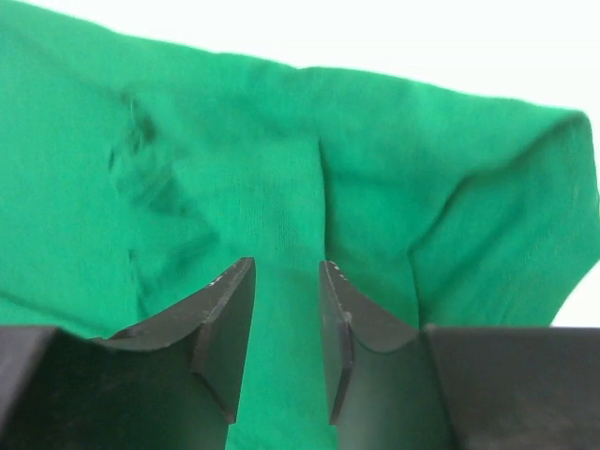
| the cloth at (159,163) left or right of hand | left |
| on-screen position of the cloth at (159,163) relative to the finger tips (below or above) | above |
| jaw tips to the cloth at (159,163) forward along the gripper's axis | 9 centimetres |
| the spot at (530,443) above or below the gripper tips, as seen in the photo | below |
